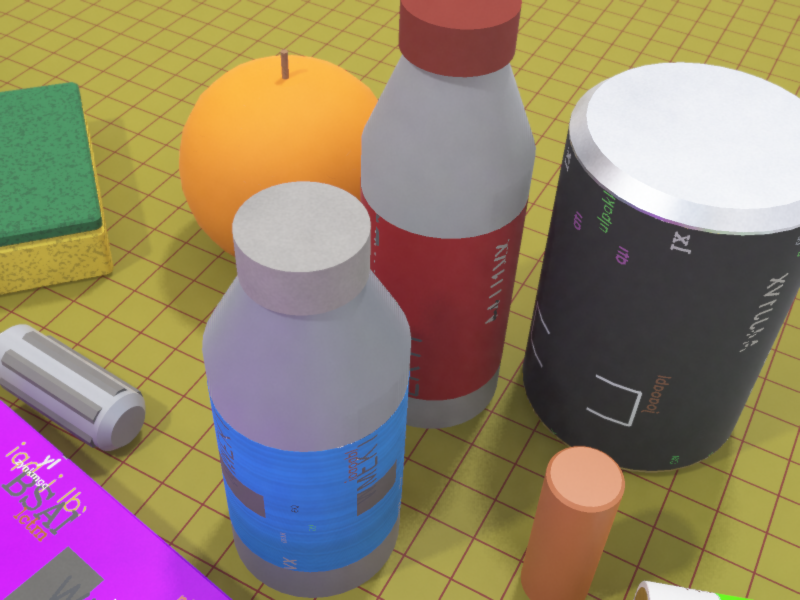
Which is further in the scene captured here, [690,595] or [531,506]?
[531,506]

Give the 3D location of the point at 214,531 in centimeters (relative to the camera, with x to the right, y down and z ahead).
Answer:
(-5.6, 7.0, 29.2)

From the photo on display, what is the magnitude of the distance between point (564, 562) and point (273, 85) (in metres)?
0.182

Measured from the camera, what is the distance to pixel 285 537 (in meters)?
0.255

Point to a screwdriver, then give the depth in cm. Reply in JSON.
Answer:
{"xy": [70, 388], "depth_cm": 30.2}

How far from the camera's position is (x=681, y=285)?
250mm

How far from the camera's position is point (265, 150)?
12.57 inches

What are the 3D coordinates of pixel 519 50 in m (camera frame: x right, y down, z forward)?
(0.061, -0.127, 0.492)

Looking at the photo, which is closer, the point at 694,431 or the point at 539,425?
the point at 694,431

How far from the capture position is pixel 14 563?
255mm

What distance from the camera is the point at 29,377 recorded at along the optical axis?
1.005ft

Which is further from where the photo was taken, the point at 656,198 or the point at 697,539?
the point at 697,539

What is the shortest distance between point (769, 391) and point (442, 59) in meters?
0.183

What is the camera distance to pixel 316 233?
0.208 m

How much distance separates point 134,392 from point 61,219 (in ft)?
0.260

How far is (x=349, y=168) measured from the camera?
1.073 ft

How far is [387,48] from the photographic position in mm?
489

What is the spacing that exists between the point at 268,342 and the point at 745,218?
0.119 m
